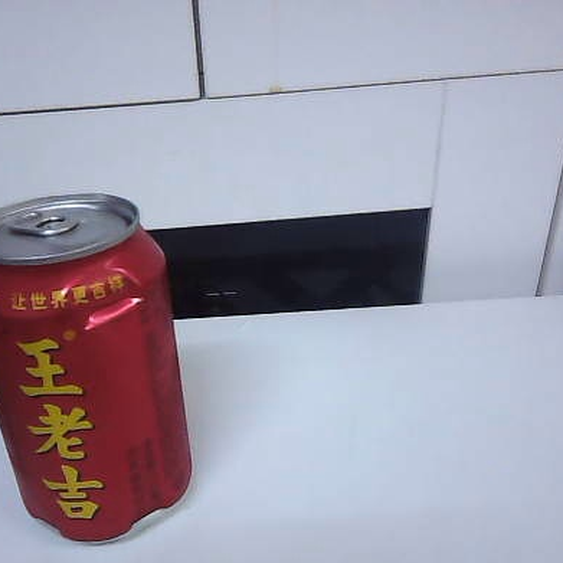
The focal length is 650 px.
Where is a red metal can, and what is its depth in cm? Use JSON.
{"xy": [78, 367], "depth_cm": 19.6}
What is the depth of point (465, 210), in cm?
39.4
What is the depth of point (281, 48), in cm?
33.6
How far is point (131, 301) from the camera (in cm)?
19.5
